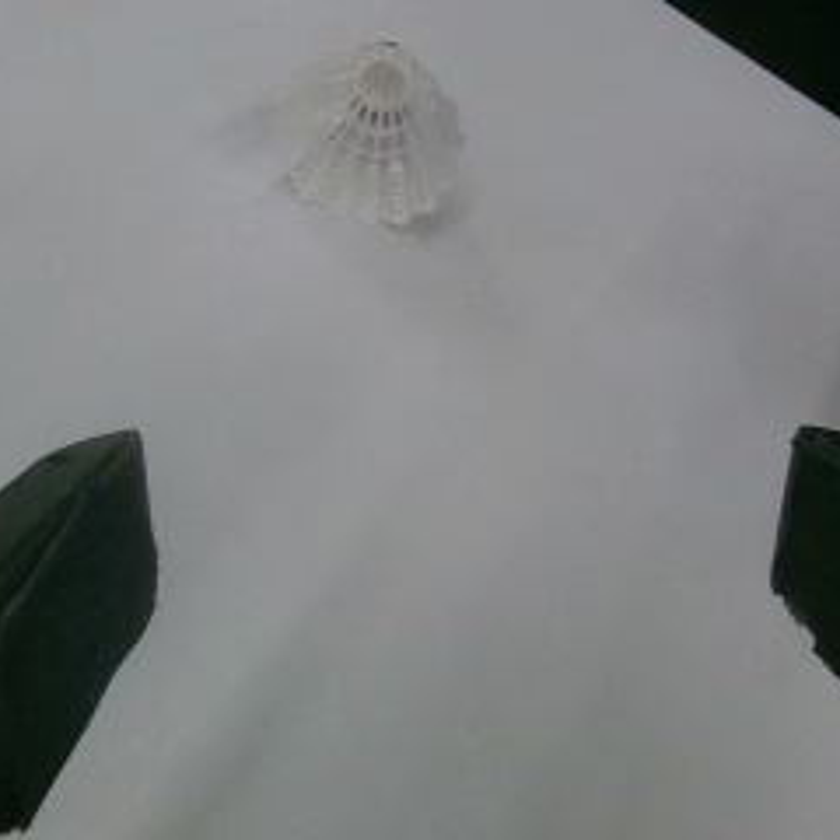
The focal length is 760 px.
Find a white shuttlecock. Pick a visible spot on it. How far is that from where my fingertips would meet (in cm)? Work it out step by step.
Where the fingertips would meet: pixel (453, 470), depth ≈ 11.4 cm
White shuttlecock: pixel (369, 124), depth ≈ 29.5 cm
Forward = object depth - fingertip depth = 29.5 - 11.4 = 18.1 cm
Right of the fingertips ≈ -1.7 cm
Down from the fingertips ≈ -12.3 cm
Straight-line distance = √(forward² + right² + down²) = √(18.1² + (-1.7)² + (-12.3)²) = 21.9 cm
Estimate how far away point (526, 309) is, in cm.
27.4
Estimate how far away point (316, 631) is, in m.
0.201
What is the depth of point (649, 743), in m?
0.211
